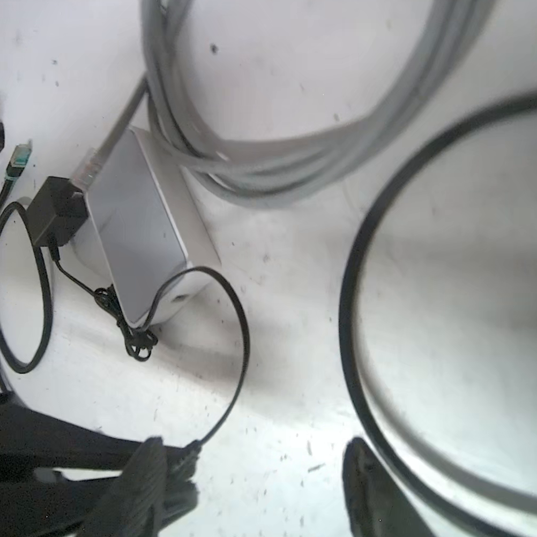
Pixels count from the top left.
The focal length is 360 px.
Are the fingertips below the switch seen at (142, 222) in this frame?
Yes.
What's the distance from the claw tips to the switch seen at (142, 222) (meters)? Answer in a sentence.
The Euclidean distance from the gripper fingertips to the switch seen at (142, 222) is 0.148 meters.
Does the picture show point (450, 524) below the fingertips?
Yes.
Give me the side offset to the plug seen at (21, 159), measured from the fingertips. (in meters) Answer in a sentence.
In the left-right direction, the plug seen at (21, 159) is displaced from the claw by 0.231 meters to the left.
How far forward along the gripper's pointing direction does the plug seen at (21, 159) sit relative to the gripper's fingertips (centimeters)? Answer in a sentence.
Depth-wise, along the approach, the plug seen at (21, 159) lies in front of the fingers by 30.3 centimeters.
